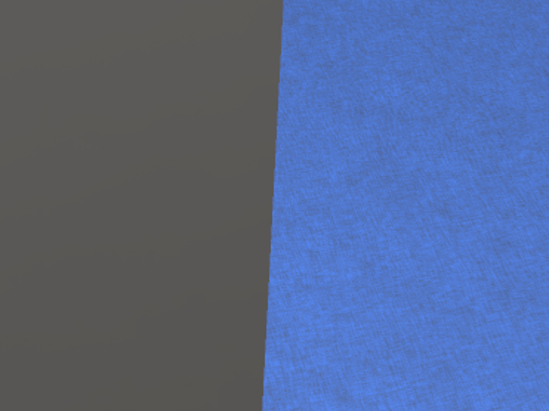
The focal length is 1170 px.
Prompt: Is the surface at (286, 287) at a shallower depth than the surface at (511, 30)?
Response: Yep.

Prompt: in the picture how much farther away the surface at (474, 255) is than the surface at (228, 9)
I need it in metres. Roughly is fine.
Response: The surface at (474, 255) is farther by 1.2 m.

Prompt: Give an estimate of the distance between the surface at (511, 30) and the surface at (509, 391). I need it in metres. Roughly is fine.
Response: Somewhere around 0.7 m.

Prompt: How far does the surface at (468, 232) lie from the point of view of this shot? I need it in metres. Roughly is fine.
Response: Roughly 1.7 m.

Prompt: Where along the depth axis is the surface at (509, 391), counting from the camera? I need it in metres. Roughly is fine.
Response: Somewhere near 1.5 m.

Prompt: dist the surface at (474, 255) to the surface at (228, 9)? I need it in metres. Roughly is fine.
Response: Approximately 1.2 m.

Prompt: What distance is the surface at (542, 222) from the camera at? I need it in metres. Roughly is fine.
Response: Roughly 1.7 m from the viewpoint.

